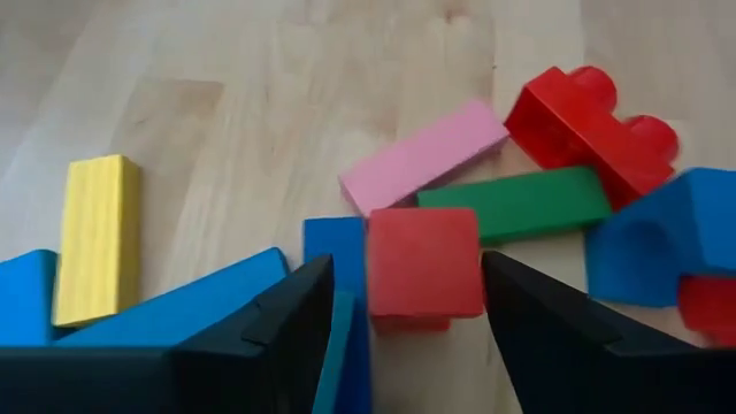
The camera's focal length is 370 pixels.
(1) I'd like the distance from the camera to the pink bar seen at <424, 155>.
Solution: Measured from the camera, the pink bar seen at <424, 155> is 16.2 centimetres away.
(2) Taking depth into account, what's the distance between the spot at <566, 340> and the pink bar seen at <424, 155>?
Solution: The actual distance between the spot at <566, 340> and the pink bar seen at <424, 155> is close to 10.6 centimetres.
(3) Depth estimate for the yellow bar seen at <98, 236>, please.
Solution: The camera sees the yellow bar seen at <98, 236> at a depth of 15.2 centimetres.
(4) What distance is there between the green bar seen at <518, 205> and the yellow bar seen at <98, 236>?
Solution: Measured point to point, the green bar seen at <518, 205> and the yellow bar seen at <98, 236> are 17.2 centimetres apart.
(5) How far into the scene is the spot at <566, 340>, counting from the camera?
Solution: The spot at <566, 340> is at a depth of 6.7 centimetres.
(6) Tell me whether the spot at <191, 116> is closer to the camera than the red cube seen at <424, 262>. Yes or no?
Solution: No
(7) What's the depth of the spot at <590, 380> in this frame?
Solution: The photo places the spot at <590, 380> at a depth of 6.2 centimetres.
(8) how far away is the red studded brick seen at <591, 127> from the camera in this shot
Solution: The depth of the red studded brick seen at <591, 127> is 14.4 centimetres.
